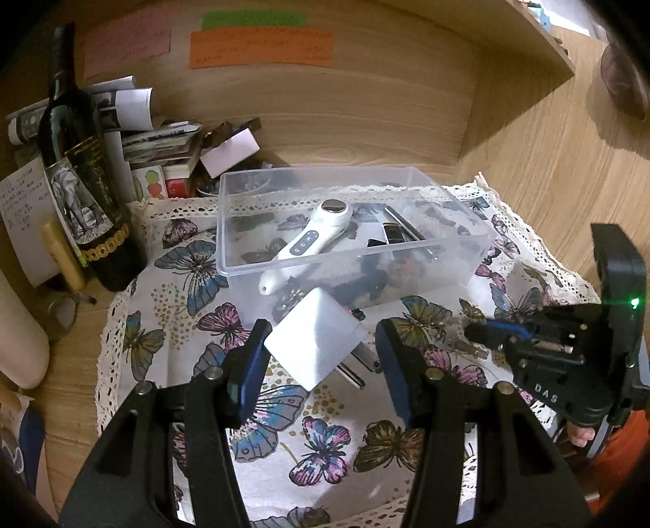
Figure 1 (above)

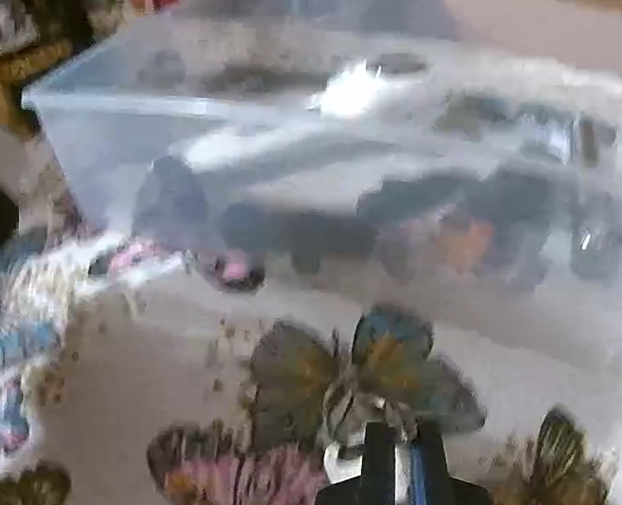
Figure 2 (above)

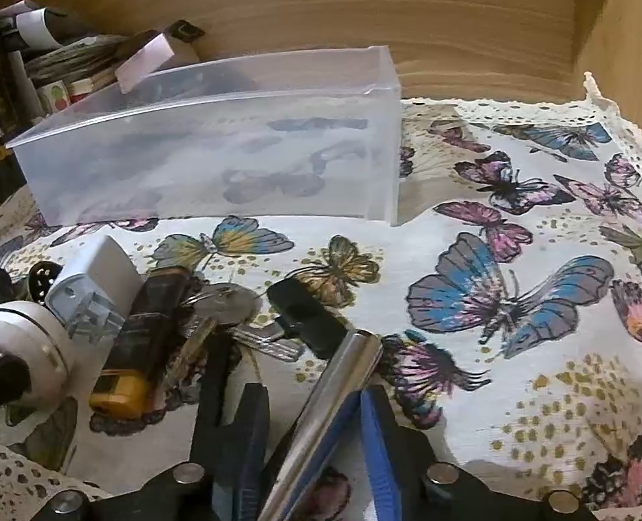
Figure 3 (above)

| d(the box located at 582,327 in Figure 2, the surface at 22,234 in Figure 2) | 258 millimetres. |
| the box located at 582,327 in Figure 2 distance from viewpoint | 145 millimetres. |
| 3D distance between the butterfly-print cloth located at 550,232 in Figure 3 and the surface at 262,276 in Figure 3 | 157 millimetres. |
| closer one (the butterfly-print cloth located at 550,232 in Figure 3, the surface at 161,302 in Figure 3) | The surface at 161,302 in Figure 3. |
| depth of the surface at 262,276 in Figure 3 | 185 millimetres. |
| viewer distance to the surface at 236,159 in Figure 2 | 167 millimetres. |
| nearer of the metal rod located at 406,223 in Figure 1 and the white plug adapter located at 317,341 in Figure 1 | The white plug adapter. |
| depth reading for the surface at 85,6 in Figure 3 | 377 millimetres. |
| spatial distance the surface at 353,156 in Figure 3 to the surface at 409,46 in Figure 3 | 279 millimetres. |
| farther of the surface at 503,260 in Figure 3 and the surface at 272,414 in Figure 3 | The surface at 503,260 in Figure 3. |
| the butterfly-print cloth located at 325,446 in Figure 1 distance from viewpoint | 133 millimetres. |
